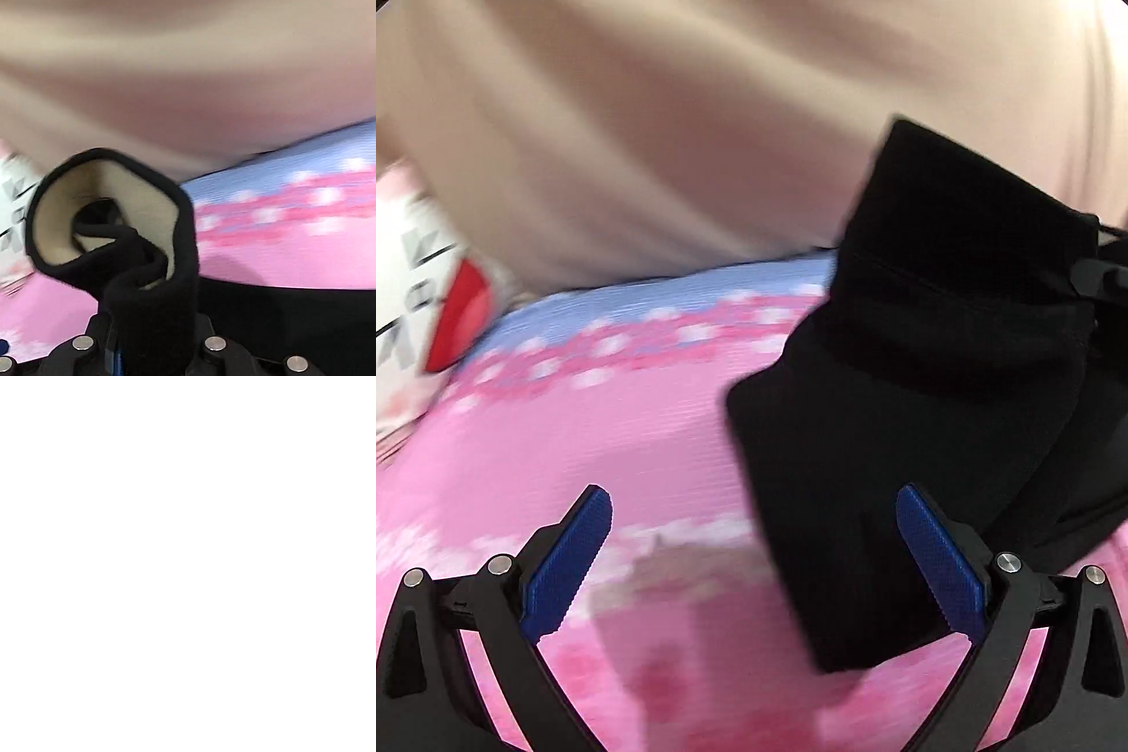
Q: In this image, is the spot at x=312, y=18 over 30 inches away from the camera? (Y/N)
A: N
Q: Give me the depth of the spot at x=64, y=319. Round it.
A: 14 inches
Q: How far into the scene is the spot at x=330, y=183, counting from the camera? Round it.
A: 13 inches
Q: closer one? the spot at x=143, y=137 / the spot at x=192, y=23
A: The spot at x=192, y=23
